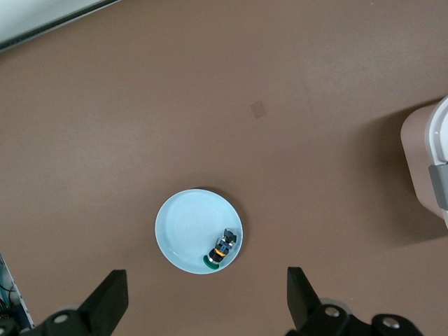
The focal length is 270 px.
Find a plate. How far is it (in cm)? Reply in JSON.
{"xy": [193, 218], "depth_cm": 57.3}
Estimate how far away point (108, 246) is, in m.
0.612
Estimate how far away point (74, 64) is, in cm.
55.6
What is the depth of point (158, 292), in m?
0.615
